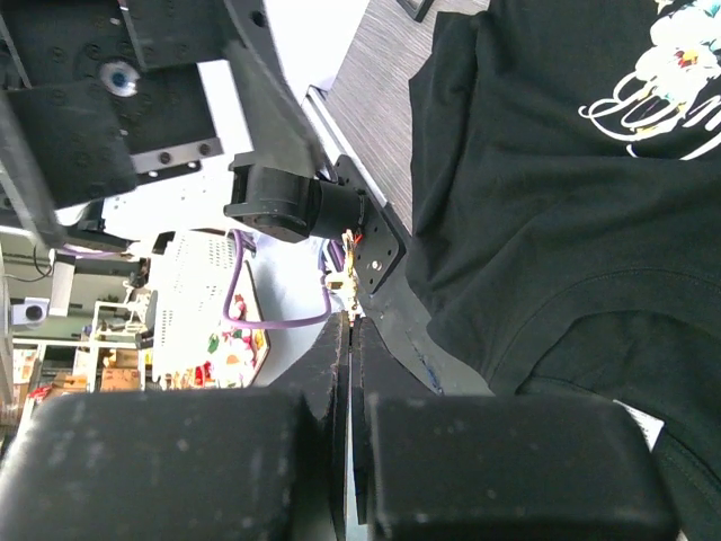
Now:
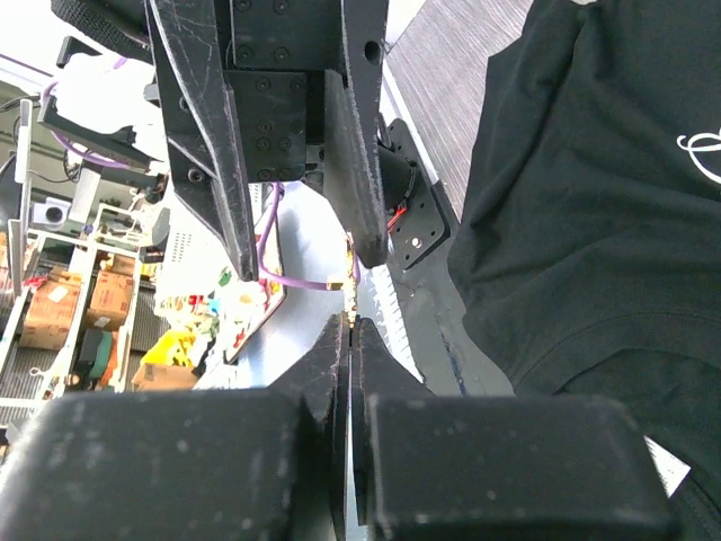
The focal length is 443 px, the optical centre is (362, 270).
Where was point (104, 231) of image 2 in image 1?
[104, 328]
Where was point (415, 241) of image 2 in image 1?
[375, 264]
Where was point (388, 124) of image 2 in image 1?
[333, 162]
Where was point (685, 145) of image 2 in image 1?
[586, 114]
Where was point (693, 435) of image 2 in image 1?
[657, 388]
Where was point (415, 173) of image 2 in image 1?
[364, 200]
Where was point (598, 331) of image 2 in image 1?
[552, 308]
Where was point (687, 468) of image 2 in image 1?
[661, 423]
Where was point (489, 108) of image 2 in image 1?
[417, 125]
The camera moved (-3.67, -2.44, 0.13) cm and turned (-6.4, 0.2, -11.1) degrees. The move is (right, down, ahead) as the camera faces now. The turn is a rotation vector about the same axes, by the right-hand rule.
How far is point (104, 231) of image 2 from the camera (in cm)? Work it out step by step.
Same point in image 1: (104, 328)
Lens distortion: small
Without the rotation = (104, 328) rotated by (6.4, -0.2, 11.1) degrees = (101, 228)
Parallax in x = 101 - 104 = -3 px, too small to triangulate
Depth ≈ 400.3 cm
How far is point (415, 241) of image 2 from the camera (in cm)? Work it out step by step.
Same point in image 1: (375, 264)
Lens distortion: small
Without the rotation = (375, 264) rotated by (6.4, -0.2, 11.1) degrees = (379, 217)
Parallax in x = 379 - 415 = -36 px
Pixels from centre = 379 - 362 = 17 px
Depth = (focal length × move right - pixels from centre × move ahead) / parallax = (443 × (-3.67) - 17 × 0.13) / (-36) = (-1625.81 - 2.21) / (-36) = -1628.02 / (-36) = 45.2 cm
